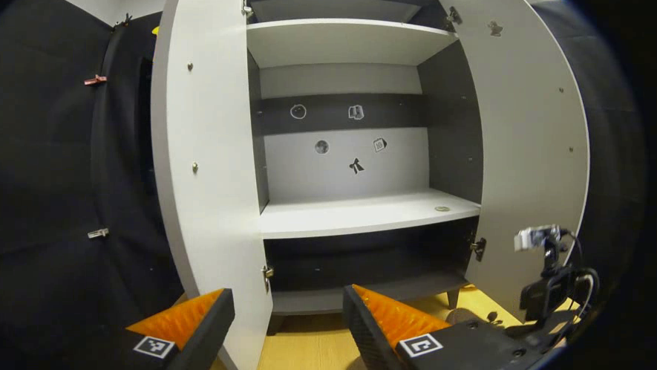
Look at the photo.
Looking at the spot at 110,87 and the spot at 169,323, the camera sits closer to the spot at 169,323.
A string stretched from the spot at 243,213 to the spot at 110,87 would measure 99.2 centimetres.
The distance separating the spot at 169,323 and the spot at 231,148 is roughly 23.8 centimetres.
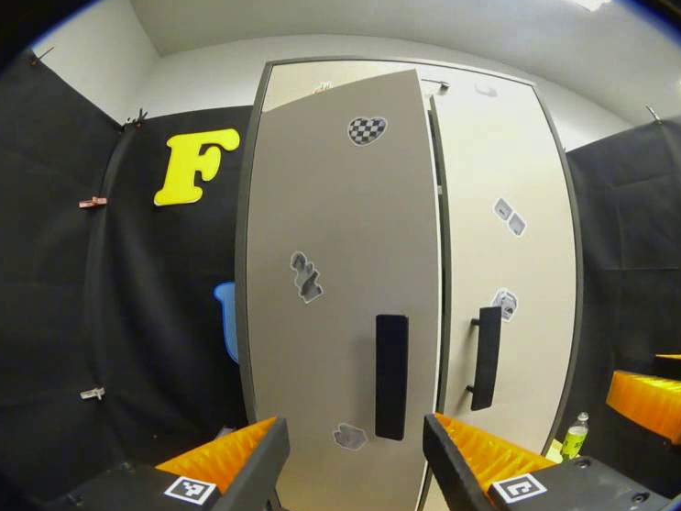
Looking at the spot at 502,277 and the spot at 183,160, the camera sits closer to the spot at 502,277.
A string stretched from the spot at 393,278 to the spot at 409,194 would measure 11.0 centimetres.
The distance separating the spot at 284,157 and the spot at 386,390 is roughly 37.6 centimetres.
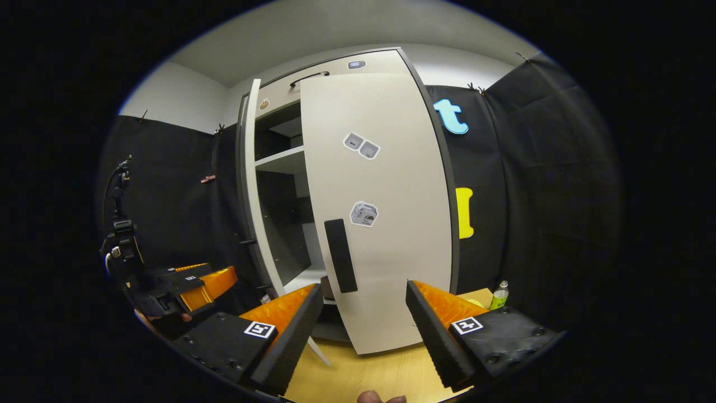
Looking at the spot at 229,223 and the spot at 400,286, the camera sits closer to the spot at 400,286.
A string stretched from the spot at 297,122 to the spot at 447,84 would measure 114.3 centimetres.
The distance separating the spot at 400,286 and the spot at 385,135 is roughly 36.4 centimetres.
